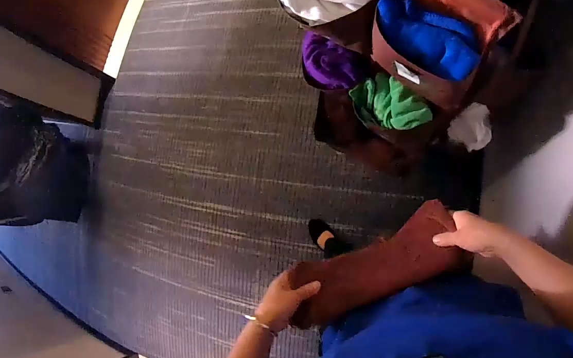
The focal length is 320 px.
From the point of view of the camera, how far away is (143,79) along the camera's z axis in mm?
1579

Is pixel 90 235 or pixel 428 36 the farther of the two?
pixel 90 235

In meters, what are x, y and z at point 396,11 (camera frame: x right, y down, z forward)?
(0.144, -0.231, 0.372)

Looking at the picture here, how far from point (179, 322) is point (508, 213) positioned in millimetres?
1530

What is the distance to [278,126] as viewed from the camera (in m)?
1.382

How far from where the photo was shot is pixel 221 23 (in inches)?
58.14

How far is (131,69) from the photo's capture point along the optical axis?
5.287ft

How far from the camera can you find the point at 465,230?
0.404m

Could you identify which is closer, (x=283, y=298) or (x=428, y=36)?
(x=428, y=36)

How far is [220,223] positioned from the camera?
54.90 inches

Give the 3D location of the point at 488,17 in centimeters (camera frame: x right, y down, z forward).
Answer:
(26.7, -21.8, 32.3)

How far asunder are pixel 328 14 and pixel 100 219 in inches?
63.97

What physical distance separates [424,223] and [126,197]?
1.487 m

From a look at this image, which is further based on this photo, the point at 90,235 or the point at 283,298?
the point at 90,235

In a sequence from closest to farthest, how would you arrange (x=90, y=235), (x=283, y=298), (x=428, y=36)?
(x=428, y=36) → (x=283, y=298) → (x=90, y=235)

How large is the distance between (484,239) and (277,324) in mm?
319

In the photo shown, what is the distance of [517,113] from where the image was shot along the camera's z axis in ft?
1.970

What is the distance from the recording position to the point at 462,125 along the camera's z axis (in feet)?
2.242

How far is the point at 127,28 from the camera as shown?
5.464 ft

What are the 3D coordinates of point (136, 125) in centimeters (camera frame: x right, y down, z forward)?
(-83.2, -26.7, 157.6)

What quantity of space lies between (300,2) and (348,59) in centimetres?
18.0

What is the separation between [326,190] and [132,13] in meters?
1.641

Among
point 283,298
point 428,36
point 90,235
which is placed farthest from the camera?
point 90,235
